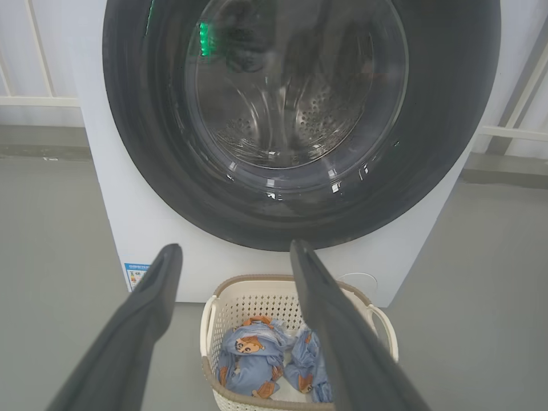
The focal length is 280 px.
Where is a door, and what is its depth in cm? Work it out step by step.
Location: (146, 142)
Endpoints: (116, 125), (476, 125)
Apparent span = 476 - 116 = 360 px
True span: about 48.0 cm
Depth = focal length * true span / apparent span = 280 * 48.0 / 360 = 37.3 cm
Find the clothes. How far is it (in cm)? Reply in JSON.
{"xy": [247, 362], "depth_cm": 45.8}
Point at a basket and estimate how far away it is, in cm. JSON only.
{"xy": [245, 285], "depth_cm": 55.0}
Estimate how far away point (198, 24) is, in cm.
34.3
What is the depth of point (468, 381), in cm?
53.6
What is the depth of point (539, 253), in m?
0.881
